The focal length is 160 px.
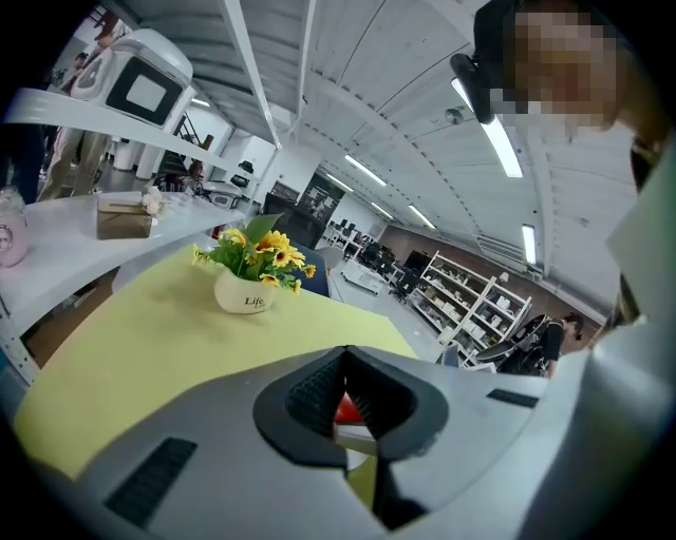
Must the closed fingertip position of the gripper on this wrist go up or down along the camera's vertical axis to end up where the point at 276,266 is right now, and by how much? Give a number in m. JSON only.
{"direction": "up", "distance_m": 0.058}

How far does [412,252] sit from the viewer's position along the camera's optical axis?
4.888 meters

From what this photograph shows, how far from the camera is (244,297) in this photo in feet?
0.898

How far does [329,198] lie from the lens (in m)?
4.577

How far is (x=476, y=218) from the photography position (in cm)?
298.4

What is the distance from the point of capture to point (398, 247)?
5059 millimetres

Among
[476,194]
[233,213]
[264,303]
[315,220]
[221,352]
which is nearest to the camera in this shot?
[221,352]

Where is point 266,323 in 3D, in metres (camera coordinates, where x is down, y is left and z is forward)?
(0.115, 0.158, 0.309)

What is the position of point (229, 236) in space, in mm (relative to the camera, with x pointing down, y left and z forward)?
(-63, 215, 268)

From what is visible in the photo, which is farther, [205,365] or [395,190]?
[395,190]

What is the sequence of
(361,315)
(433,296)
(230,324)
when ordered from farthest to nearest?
1. (433,296)
2. (361,315)
3. (230,324)

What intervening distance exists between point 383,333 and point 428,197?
4284mm

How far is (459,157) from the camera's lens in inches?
70.92

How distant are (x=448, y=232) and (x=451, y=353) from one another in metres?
5.021

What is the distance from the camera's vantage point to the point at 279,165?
412.0cm

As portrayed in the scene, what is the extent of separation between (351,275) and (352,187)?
2791mm

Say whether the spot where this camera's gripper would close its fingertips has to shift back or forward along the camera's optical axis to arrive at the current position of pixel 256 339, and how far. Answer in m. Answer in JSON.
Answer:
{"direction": "forward", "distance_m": 0.149}

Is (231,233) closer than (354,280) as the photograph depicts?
Yes

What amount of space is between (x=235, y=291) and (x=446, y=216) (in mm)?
5036

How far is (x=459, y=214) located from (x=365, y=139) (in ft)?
9.033

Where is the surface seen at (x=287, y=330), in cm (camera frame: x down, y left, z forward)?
(13.5, 11.7, 32.5)

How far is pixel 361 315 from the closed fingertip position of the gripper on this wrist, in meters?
0.506

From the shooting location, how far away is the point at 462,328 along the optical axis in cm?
313.2

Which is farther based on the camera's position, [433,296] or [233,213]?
[433,296]

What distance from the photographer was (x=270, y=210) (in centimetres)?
104.3

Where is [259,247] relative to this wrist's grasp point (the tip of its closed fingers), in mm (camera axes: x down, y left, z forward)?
(-92, 153, 153)

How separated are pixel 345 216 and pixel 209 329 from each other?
4.774 meters
